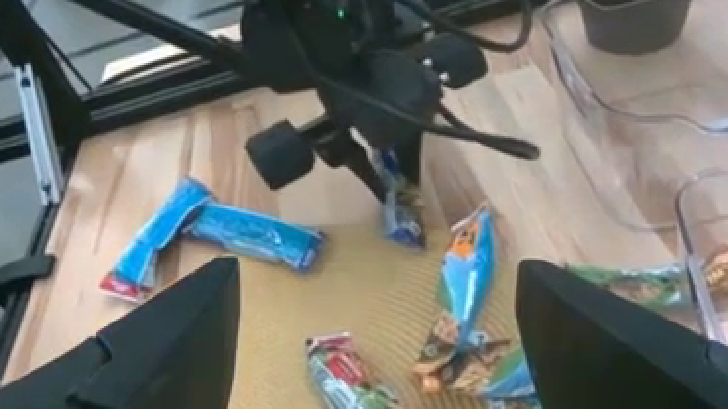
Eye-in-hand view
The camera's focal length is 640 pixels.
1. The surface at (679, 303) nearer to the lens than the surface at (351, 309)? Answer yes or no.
yes
